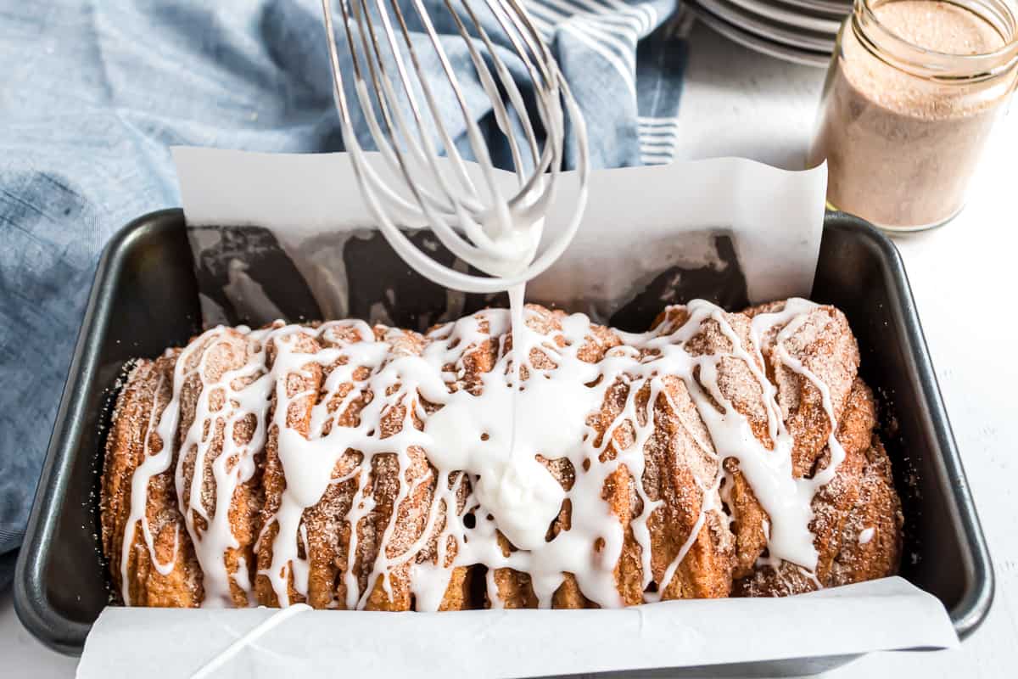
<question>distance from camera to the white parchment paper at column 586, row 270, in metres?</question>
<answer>0.504</answer>
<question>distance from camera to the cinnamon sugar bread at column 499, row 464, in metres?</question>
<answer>0.438</answer>
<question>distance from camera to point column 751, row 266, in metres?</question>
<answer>0.496</answer>
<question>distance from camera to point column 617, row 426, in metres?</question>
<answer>0.444</answer>
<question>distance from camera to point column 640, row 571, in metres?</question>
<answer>0.432</answer>
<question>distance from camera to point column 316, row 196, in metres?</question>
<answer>0.492</answer>
